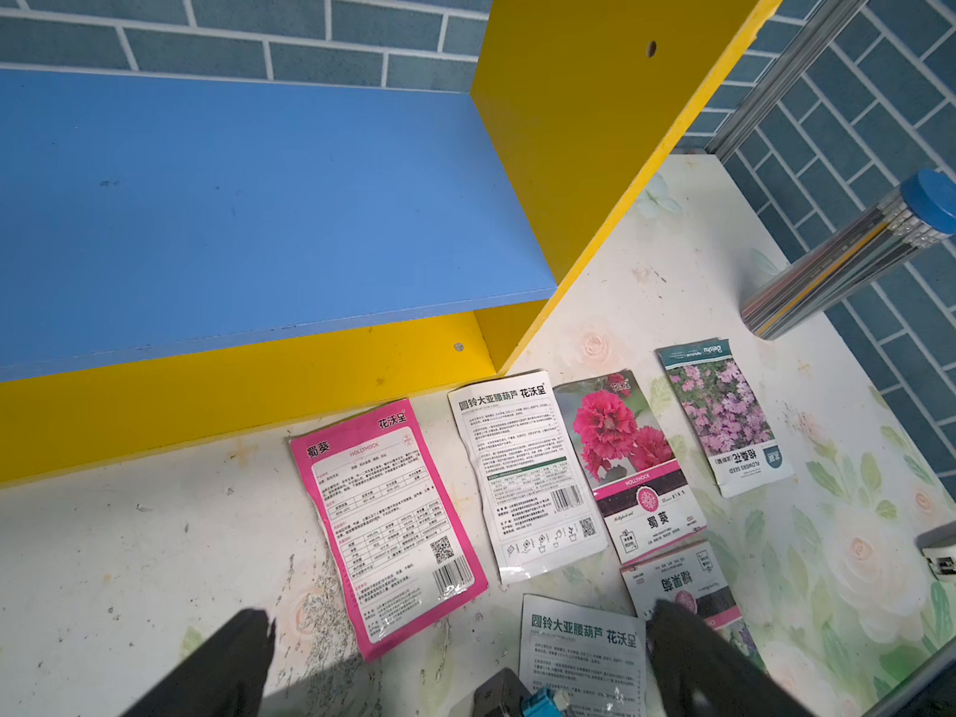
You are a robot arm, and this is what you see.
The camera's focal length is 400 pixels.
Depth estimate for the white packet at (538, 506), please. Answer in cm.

37.3 cm

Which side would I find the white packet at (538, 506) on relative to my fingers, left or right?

right

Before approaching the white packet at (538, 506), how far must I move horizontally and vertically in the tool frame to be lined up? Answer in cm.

right by 7.3 cm and down by 17.6 cm

